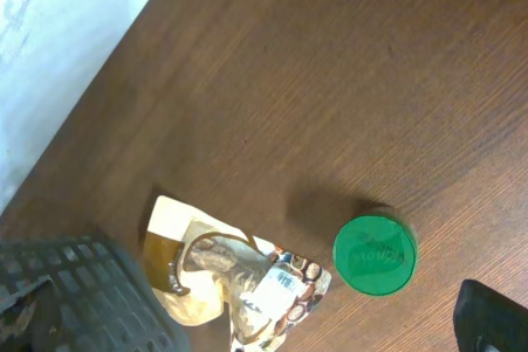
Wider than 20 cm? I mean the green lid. No.
